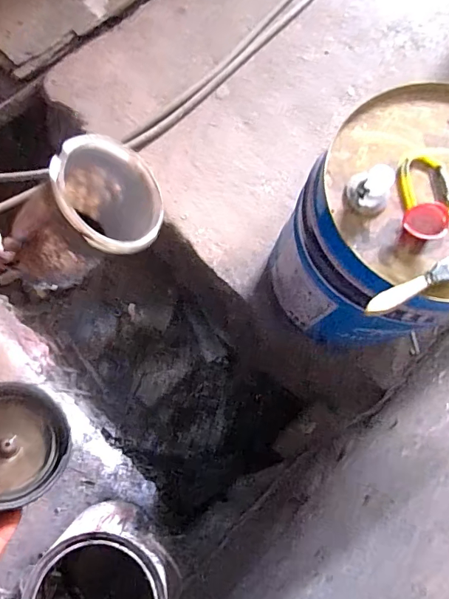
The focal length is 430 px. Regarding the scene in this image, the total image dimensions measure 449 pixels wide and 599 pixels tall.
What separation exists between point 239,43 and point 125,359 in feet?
2.497

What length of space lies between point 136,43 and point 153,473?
94.4 cm

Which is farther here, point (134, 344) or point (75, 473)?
point (134, 344)

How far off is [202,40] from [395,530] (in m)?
1.000

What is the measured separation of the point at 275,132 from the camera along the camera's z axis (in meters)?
0.917

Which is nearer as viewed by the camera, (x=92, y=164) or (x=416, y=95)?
(x=92, y=164)

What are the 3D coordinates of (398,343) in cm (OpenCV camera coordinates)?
(31.8, 8.3, 83.0)

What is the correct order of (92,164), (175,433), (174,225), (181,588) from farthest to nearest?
(175,433)
(174,225)
(181,588)
(92,164)

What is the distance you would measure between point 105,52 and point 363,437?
94.7 cm

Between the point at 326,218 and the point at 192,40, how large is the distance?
0.697m

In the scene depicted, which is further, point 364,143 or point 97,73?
point 97,73

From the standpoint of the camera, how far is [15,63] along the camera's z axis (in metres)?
0.884

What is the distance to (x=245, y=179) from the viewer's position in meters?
0.886

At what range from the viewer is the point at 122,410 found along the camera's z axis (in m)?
0.918

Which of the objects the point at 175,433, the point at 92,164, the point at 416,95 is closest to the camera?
the point at 92,164

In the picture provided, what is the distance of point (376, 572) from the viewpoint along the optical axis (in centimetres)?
43.8

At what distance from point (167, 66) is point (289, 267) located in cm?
57.7

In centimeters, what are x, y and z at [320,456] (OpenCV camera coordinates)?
(16.1, 27.0, 74.6)

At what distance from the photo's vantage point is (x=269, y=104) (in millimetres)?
935

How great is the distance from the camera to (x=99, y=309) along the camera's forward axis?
973 mm

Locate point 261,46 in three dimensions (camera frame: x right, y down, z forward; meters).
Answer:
(0.078, -0.569, 0.977)

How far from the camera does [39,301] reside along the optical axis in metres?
0.970

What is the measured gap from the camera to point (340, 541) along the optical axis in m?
0.538
